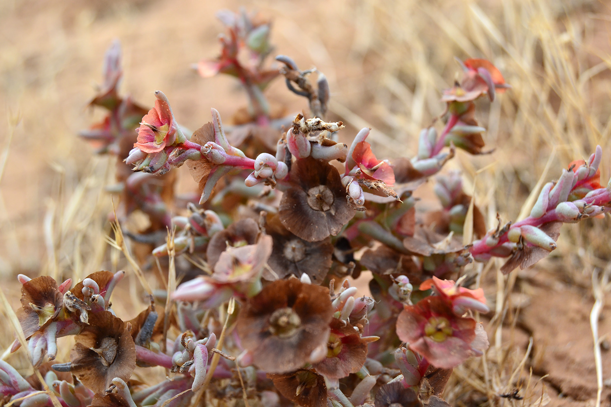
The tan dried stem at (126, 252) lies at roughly 0.173 meters from the camera.
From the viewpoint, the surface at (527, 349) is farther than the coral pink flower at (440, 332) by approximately 0.060 meters.
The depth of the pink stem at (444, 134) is 0.190 meters.
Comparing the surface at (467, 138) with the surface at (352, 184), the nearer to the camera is the surface at (352, 184).
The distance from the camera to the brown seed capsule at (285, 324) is 0.136 meters.
